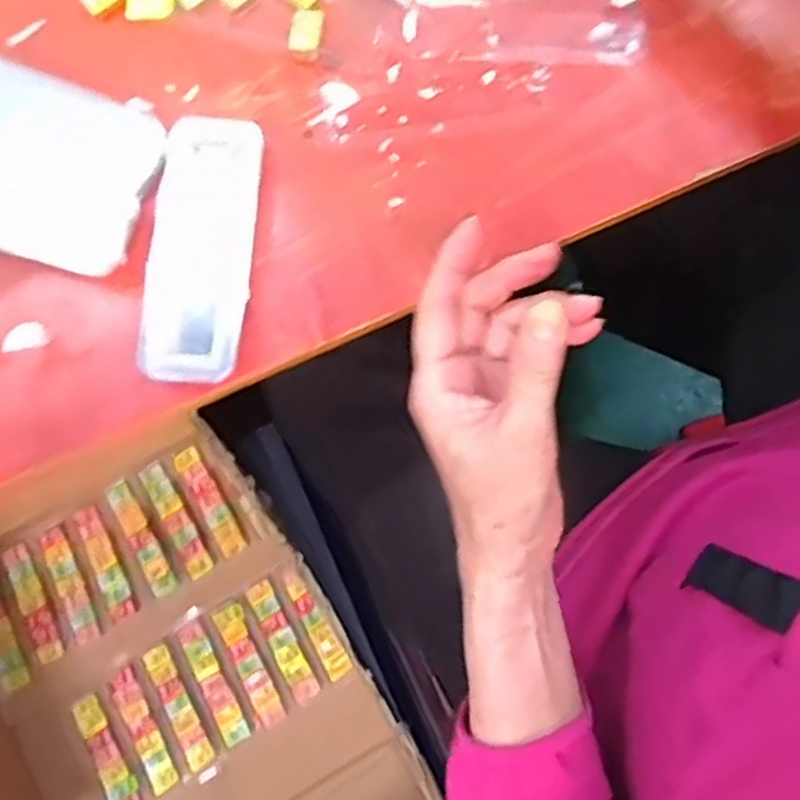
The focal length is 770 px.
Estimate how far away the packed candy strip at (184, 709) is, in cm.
74.9
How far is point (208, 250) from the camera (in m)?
0.402
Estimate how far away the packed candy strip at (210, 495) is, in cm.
78.7
